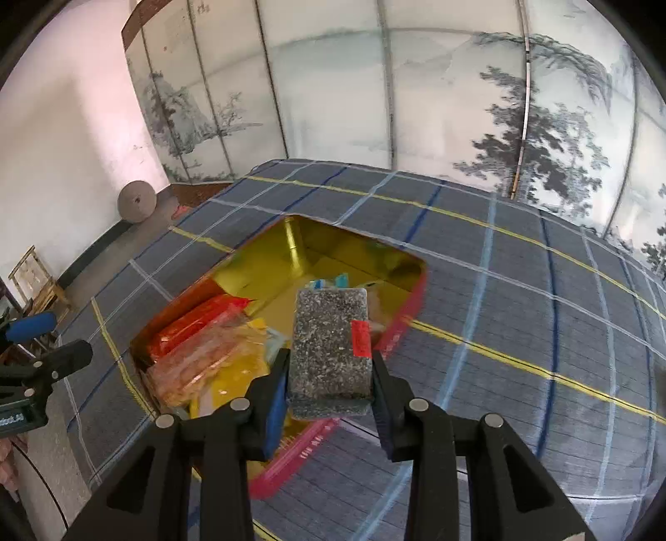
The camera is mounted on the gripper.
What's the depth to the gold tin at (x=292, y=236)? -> 11.9 in
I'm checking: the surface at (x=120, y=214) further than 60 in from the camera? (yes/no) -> Yes
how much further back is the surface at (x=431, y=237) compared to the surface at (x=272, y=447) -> 9.7 in
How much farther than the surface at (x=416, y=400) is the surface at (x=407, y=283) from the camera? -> 6.5 in
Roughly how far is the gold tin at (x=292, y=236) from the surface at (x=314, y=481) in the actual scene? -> 10.1 in
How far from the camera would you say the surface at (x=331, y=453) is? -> 6.2 in
